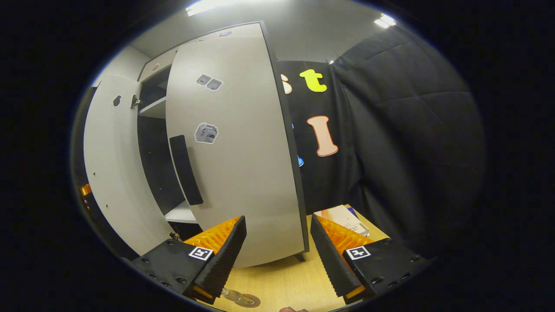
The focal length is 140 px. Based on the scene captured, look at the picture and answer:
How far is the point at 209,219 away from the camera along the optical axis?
0.891 feet

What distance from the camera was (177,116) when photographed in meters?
0.227

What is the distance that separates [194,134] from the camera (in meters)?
0.246

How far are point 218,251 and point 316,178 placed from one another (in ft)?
2.862

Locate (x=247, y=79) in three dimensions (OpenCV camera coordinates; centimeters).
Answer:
(-7.2, -20.7, 26.0)

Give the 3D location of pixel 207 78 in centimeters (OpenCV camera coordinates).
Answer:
(-16.3, -20.9, 23.2)

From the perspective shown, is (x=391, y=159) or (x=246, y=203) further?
(x=391, y=159)

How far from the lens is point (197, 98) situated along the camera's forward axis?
0.234 metres

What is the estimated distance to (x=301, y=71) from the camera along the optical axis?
35.69 inches

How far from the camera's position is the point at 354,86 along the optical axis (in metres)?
0.767

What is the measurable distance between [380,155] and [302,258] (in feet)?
2.576

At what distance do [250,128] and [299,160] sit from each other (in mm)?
570

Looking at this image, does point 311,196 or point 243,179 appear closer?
point 243,179

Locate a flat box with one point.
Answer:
(344, 216)

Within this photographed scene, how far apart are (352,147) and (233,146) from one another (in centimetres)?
92.5

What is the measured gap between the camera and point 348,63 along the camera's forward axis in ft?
2.362

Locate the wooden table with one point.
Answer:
[282,281]

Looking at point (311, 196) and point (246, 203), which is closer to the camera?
point (246, 203)

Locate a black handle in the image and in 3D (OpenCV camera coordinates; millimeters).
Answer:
(185, 170), at (-178, 23, 221)

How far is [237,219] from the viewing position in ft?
0.429

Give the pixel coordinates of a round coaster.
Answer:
[248, 300]
